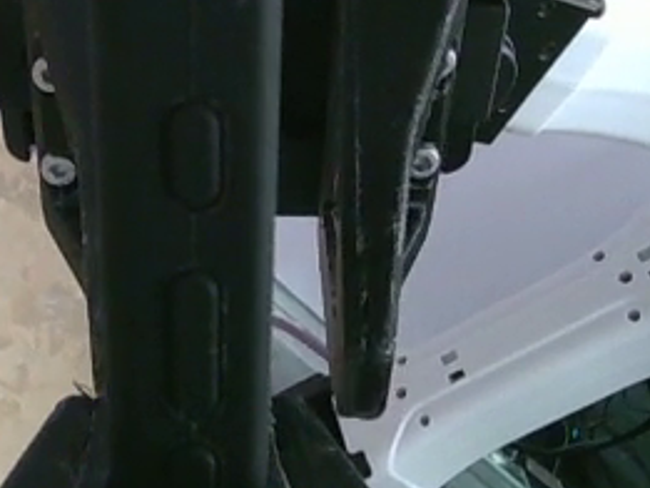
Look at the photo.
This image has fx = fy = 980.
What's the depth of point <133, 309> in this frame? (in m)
It's 0.07 m away.
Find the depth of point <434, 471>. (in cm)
Estimated at 52 cm.
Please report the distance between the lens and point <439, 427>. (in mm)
Maybe 503 mm.
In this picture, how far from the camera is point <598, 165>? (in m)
Approximately 0.82 m.
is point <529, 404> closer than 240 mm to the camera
no
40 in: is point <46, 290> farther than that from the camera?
no
